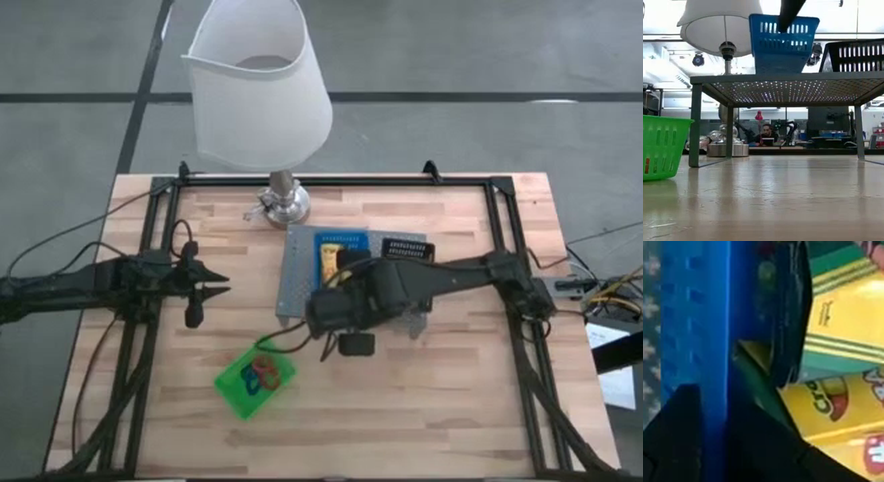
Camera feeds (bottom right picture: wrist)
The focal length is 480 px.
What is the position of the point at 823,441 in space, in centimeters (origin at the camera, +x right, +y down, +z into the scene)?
(1.5, 2.1, 13.5)

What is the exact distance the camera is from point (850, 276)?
13.2 cm

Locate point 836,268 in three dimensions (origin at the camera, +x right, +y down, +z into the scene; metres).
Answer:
(0.018, -0.025, 0.131)

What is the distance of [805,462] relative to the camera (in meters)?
0.07

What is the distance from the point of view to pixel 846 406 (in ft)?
0.46

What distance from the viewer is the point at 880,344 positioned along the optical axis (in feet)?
0.46

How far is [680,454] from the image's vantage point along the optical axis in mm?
72

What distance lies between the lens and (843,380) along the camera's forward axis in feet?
0.47

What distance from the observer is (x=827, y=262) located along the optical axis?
13.0 centimetres

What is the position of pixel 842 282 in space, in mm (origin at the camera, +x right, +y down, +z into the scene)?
(20, -21, 131)

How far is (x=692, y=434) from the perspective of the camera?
0.08 metres

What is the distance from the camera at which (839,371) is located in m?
0.14

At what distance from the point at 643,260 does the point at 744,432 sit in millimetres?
112
